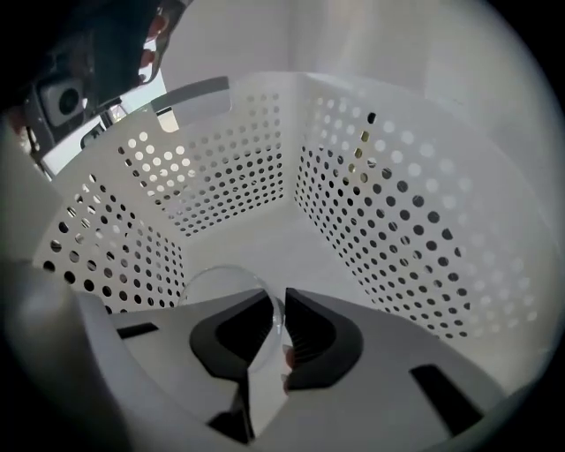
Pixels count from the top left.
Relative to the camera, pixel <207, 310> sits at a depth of 6.5 centimetres.
